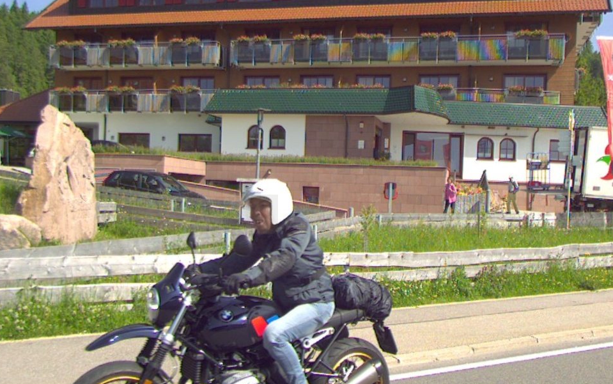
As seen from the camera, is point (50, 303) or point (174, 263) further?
point (174, 263)

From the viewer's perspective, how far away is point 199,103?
40.0 m

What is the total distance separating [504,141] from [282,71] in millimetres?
15034

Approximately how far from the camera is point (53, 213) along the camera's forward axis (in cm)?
1106

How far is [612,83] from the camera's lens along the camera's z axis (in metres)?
18.4

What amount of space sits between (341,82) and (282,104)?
428 centimetres

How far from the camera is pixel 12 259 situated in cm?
660

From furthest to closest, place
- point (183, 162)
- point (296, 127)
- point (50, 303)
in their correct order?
point (296, 127)
point (183, 162)
point (50, 303)

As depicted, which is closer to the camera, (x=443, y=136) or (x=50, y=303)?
(x=50, y=303)

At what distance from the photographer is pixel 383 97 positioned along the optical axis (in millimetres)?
31661

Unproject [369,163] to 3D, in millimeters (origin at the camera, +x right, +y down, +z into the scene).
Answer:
(2963, -1270, 29135)

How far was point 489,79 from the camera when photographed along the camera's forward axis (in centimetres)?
3696

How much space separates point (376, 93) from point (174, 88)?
1462 cm

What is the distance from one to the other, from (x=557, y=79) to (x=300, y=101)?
15252 mm

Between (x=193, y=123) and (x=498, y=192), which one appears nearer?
(x=498, y=192)

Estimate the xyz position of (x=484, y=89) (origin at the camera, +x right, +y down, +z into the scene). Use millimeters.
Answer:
(10542, -5852, 37064)

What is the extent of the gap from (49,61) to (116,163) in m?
19.1

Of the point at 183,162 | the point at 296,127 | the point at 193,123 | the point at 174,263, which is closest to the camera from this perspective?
the point at 174,263

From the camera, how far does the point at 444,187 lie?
2606cm

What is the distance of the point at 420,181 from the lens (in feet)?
93.6

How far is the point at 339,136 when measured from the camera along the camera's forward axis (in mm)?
32809

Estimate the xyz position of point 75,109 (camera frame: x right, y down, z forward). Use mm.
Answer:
(-15946, -5499, 44138)

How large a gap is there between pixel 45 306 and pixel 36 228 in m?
3.30
